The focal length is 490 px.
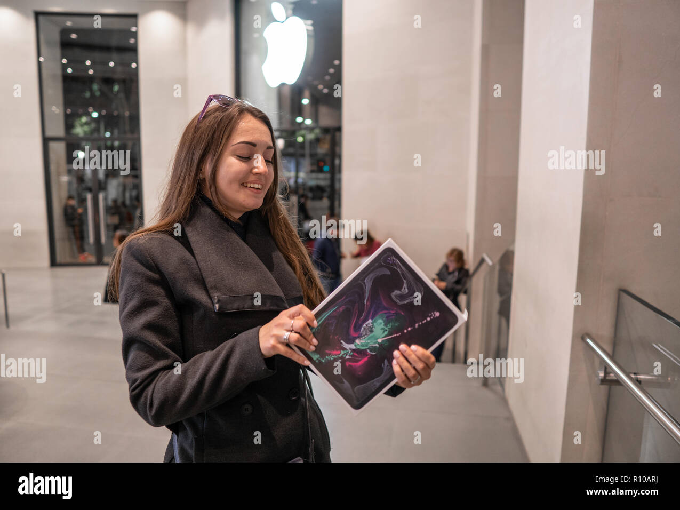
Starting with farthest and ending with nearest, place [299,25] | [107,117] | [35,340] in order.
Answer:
[107,117] → [299,25] → [35,340]

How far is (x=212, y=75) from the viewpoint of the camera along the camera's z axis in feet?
32.9

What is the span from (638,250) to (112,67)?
1179cm

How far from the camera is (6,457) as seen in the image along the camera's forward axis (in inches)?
127

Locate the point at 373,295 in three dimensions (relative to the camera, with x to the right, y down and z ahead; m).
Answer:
(0.08, 0.10, 1.22)

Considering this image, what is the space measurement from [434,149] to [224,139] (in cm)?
644

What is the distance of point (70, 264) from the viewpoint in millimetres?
11319

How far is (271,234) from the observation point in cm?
149

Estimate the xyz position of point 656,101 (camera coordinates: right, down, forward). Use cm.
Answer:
(146, -71, 225)

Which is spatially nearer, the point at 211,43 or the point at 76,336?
the point at 76,336

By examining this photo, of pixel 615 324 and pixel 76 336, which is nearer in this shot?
pixel 615 324

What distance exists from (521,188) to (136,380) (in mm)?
3274

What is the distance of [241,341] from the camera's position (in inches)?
44.3

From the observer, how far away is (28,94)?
1052cm

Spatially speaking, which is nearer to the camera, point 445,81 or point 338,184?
point 445,81

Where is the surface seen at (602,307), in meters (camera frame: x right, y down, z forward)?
(1.30, 0.26, 2.41)

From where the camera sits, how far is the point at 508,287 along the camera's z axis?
4475 mm

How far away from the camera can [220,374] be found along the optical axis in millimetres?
1107

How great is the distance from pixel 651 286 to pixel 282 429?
2.00 meters

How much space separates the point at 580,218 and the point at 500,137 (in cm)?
410

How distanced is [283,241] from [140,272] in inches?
18.4

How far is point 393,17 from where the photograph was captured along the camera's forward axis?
749 cm

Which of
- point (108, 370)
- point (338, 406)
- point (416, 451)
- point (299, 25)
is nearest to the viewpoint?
point (416, 451)
